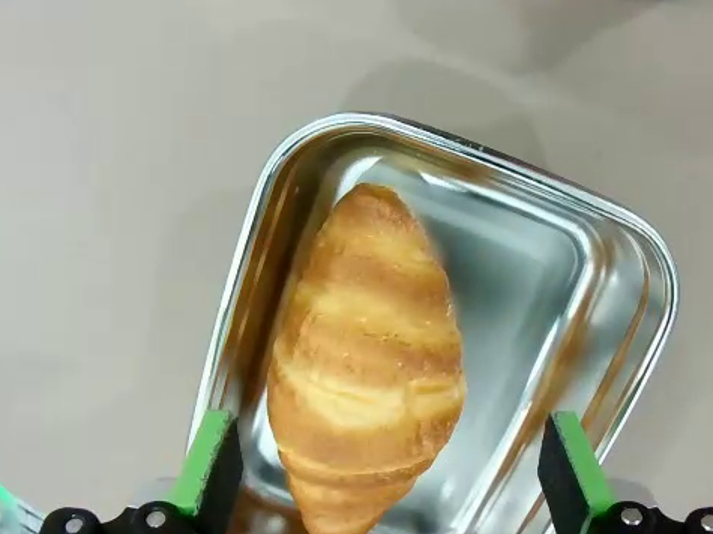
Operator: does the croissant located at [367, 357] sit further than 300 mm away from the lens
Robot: No
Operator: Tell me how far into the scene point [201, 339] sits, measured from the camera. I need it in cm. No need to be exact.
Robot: 23
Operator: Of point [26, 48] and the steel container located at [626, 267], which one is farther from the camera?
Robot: point [26, 48]
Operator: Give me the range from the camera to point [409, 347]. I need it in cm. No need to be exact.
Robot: 17
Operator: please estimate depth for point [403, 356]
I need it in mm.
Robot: 170
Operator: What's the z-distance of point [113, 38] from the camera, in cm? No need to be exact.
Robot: 19
